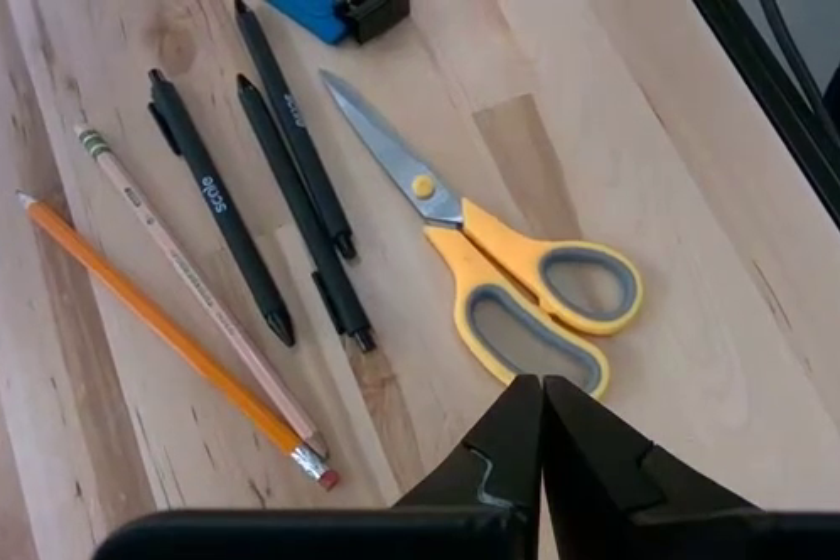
Q: In the horizontal range covered by the pencil @ (46, 218) and the scissors @ (481, 245), is the scissors @ (481, 245) at the right or left end?
A: right
Q: If this photo were flipped left-to-right, would the pencil @ (46, 218) appear to the right or left of the scissors @ (481, 245)?
A: right
